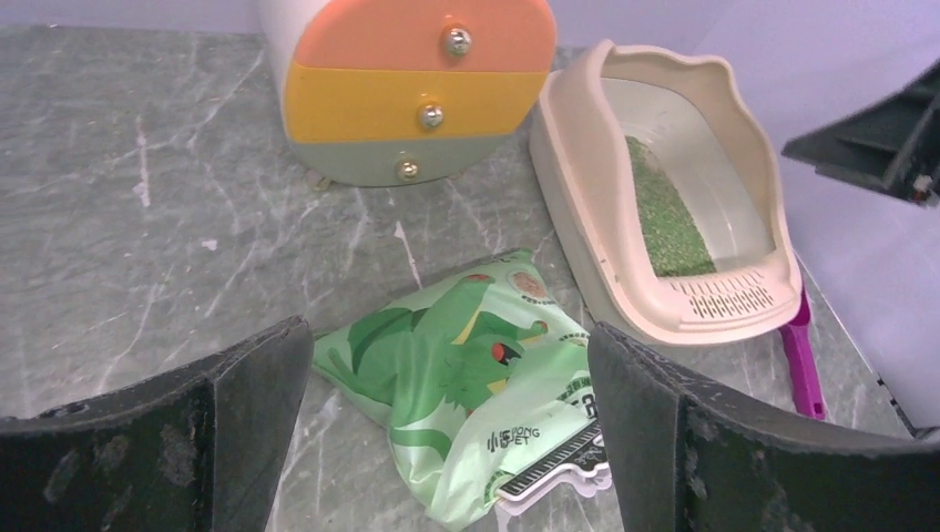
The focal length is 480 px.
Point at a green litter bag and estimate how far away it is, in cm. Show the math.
Position in the image: (458, 365)
Edge pixels: (389, 436), (556, 306)
Apparent size = sqrt((556 - 389)**2 + (436 - 306)**2) = 212 px
True size ~ 17.4 cm
Distance = focal length * true size / apparent size = 480 * 17.4 / 212 = 39.4 cm
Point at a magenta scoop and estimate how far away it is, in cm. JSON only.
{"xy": [810, 401], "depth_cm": 56.8}
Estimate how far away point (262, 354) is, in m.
0.11
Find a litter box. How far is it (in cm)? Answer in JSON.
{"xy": [654, 160], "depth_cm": 70.2}
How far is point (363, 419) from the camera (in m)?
0.41
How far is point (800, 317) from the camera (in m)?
0.60
